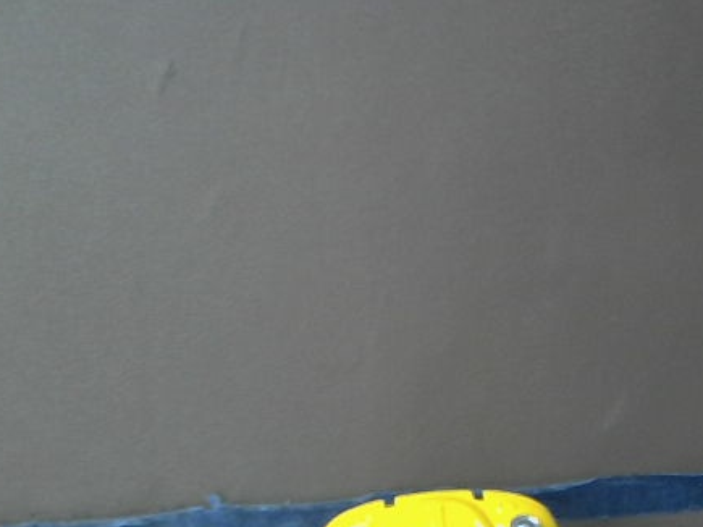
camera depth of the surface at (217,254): 7 in.
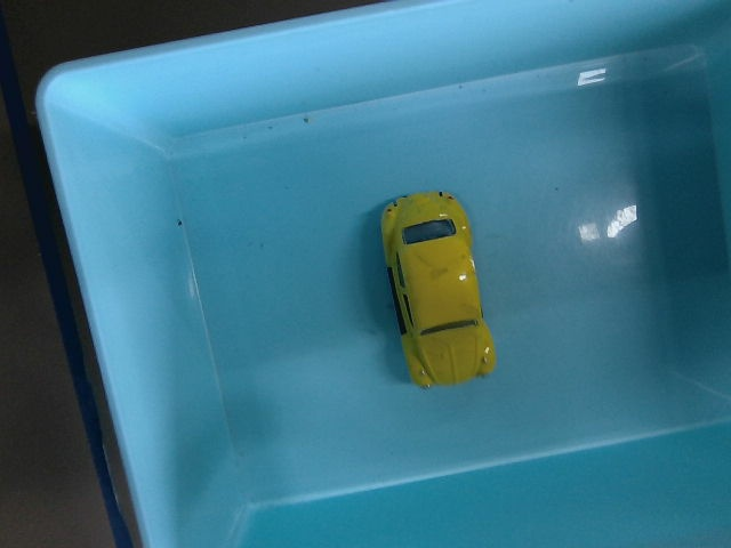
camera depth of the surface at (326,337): 12 in.
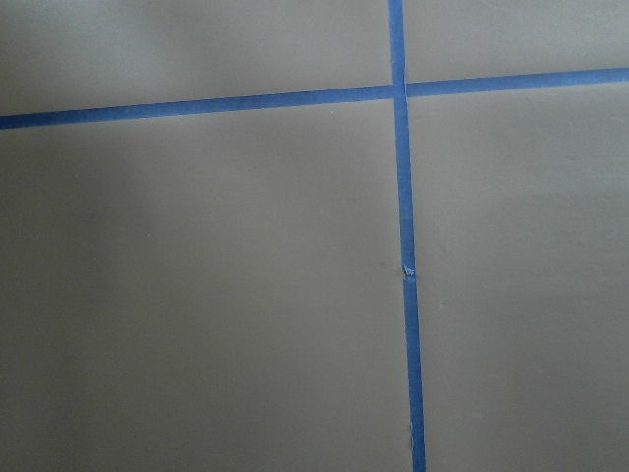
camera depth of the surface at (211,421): 14 in.
